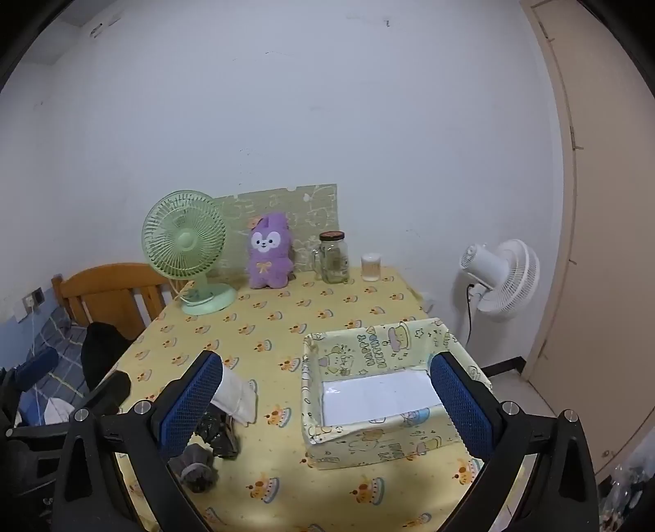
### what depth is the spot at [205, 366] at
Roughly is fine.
0.09 metres.

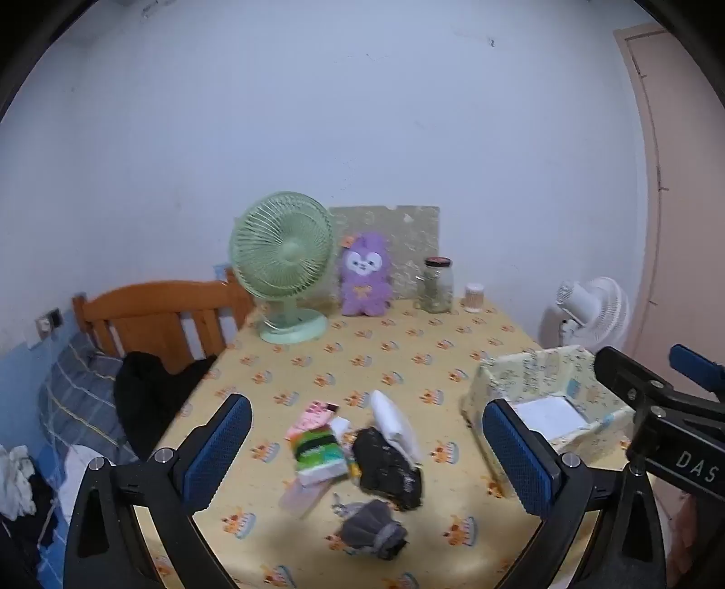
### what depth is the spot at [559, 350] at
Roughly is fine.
0.34 metres.

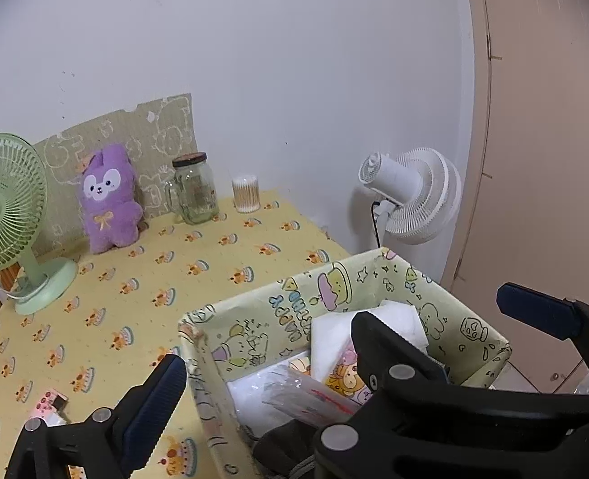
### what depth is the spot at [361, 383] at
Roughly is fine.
0.15 metres.

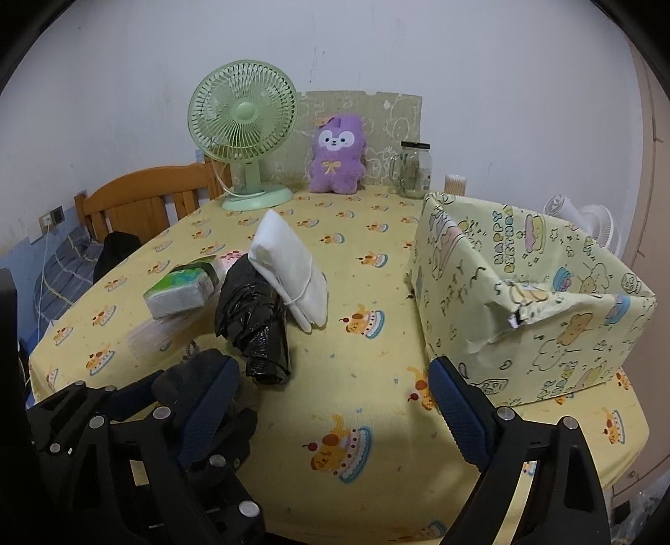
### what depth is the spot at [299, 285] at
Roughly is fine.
0.19 metres.

